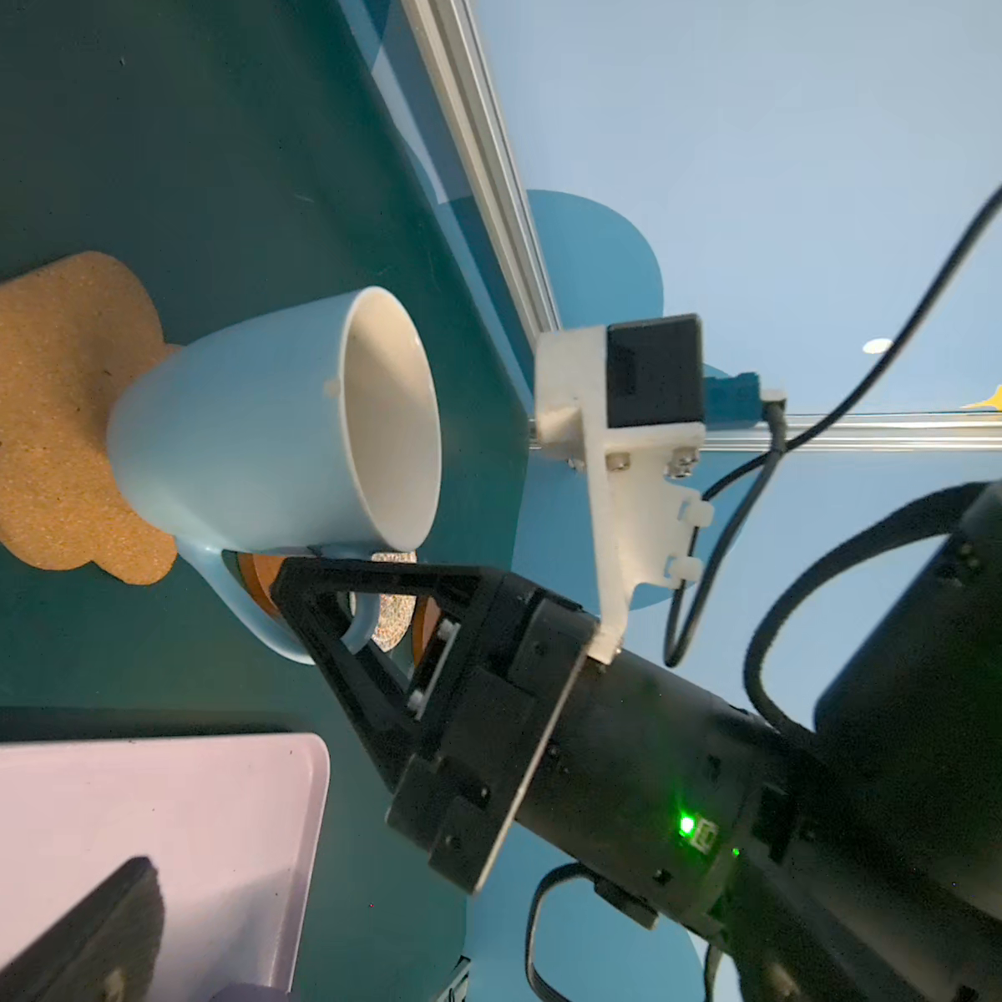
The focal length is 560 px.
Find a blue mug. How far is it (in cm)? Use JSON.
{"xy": [260, 423], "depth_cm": 16.3}
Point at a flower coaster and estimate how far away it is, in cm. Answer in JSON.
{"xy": [43, 373], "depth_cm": 20.3}
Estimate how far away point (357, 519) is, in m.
0.168
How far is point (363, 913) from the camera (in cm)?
47.0
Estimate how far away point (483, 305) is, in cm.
60.7
